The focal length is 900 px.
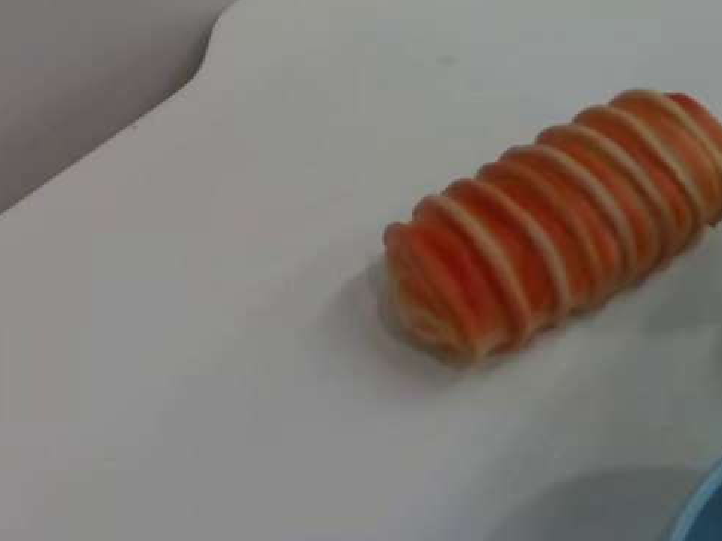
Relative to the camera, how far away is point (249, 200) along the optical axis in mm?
341

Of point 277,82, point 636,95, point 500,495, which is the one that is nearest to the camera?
point 500,495

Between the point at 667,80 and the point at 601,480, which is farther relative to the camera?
the point at 667,80

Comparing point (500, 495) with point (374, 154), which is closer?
point (500, 495)

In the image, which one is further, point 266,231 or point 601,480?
point 266,231

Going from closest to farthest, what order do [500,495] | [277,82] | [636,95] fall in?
[500,495], [636,95], [277,82]

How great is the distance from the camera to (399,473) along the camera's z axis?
268 millimetres

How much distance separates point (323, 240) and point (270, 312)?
0.038 metres

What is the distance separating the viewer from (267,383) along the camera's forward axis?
11.33 inches

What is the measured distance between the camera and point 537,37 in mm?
412

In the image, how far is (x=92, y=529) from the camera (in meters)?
0.254

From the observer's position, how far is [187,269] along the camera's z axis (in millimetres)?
318

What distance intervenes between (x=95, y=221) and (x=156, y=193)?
2.5cm

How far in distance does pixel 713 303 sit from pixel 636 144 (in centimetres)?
6.1

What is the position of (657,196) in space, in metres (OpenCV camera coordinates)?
(0.097, -0.024, 0.299)

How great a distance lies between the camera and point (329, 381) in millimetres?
289

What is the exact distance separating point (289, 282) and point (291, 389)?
1.75 inches

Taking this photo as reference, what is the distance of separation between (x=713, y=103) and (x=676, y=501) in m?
0.192

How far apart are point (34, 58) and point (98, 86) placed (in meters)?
0.037

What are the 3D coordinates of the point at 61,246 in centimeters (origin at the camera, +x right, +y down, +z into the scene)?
(-10.6, -0.8, 32.4)

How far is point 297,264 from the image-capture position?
321 mm

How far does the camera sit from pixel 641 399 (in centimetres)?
28.8

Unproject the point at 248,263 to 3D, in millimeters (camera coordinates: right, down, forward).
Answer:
(-40, -3, 321)
